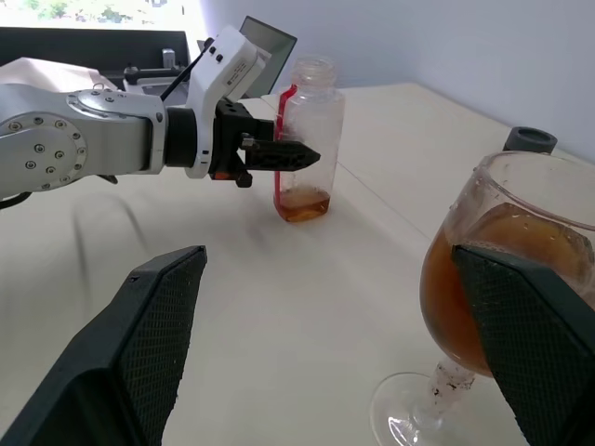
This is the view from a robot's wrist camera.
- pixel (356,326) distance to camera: 284 mm
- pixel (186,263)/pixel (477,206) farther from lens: pixel (477,206)
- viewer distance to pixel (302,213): 382 mm
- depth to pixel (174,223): 364 mm
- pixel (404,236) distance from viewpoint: 379 mm
